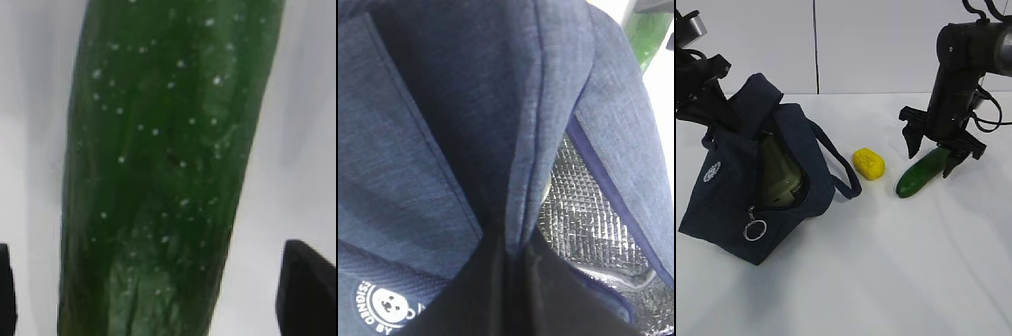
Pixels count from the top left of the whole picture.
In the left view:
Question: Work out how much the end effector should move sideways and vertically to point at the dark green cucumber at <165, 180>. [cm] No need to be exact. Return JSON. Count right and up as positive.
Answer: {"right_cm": 0, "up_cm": 3}

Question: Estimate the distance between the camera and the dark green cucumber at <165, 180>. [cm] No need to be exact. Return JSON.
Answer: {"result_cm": 10}

